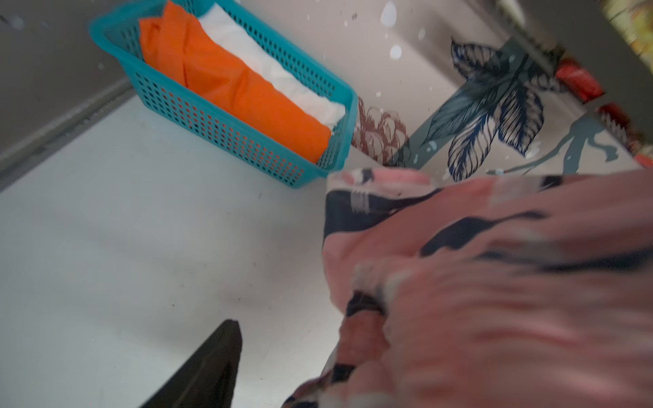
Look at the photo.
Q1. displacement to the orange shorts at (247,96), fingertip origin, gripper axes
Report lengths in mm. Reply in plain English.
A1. It's 120 mm left, 62 mm up and 332 mm forward.

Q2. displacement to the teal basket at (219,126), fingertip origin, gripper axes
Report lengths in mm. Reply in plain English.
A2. It's 152 mm left, 26 mm up and 282 mm forward.

